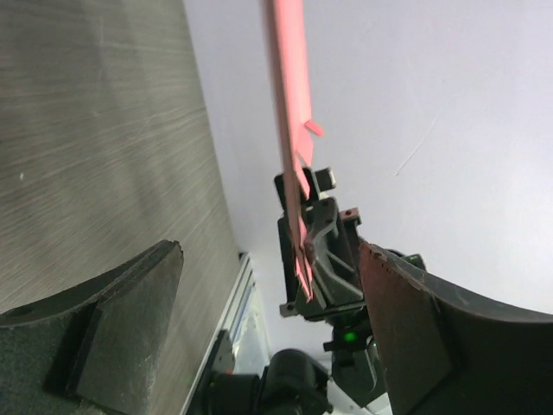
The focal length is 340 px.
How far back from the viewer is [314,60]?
557 millimetres

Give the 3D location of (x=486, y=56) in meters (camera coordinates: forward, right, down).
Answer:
(0.525, 0.328, -0.239)

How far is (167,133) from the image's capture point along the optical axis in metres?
0.40

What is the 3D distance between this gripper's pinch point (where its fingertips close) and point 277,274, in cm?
57.9

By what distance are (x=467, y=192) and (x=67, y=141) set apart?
0.61 m

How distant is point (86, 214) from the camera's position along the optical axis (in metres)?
0.26

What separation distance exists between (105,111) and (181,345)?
0.26 m

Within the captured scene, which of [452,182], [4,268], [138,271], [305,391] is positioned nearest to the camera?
[138,271]

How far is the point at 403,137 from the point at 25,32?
52.8cm

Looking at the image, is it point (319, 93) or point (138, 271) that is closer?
point (138, 271)

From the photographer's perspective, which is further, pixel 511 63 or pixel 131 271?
pixel 511 63

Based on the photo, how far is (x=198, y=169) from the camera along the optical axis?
0.49m

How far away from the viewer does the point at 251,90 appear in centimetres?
58.3

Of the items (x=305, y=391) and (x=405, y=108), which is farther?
(x=405, y=108)

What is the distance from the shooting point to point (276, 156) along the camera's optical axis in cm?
62.2

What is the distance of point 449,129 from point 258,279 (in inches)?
18.34

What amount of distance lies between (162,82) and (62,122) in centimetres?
18.3

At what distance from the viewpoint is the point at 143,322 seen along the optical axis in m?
0.11

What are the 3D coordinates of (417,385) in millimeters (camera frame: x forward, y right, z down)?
(90, 38, 47)

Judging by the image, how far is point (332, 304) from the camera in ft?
0.86

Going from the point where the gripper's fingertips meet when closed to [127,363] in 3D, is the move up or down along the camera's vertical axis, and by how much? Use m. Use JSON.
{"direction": "down", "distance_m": 0.025}

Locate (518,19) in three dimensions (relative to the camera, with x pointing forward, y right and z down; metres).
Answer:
(0.503, 0.360, -0.284)

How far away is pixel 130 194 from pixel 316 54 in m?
0.39

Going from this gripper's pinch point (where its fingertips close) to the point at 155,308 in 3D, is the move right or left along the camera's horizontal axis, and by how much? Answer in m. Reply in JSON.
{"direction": "left", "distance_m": 0.039}

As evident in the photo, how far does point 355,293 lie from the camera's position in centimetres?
24.8

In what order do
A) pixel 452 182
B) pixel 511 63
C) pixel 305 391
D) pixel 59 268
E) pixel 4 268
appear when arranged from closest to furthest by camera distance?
pixel 4 268
pixel 59 268
pixel 305 391
pixel 511 63
pixel 452 182

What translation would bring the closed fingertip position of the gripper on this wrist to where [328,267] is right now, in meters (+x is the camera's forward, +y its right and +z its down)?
(0.094, 0.040, 0.023)
